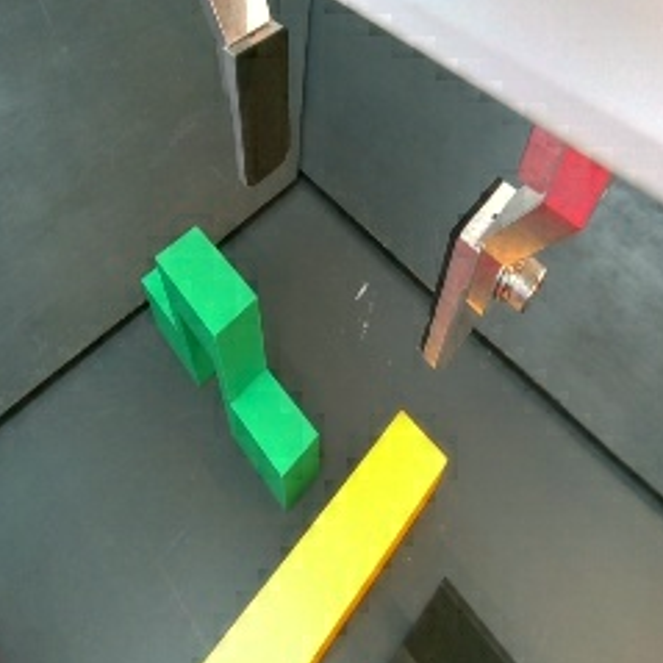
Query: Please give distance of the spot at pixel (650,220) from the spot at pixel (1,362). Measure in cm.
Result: 45 cm or so.
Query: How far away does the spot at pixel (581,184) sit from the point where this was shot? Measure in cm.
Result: The camera is 9 cm from the spot at pixel (581,184).
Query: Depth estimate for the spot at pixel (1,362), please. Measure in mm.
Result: Around 301 mm.
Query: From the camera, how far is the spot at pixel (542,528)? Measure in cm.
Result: Close to 29 cm.
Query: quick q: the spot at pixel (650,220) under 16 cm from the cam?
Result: no
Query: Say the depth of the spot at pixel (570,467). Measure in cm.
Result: Roughly 31 cm.
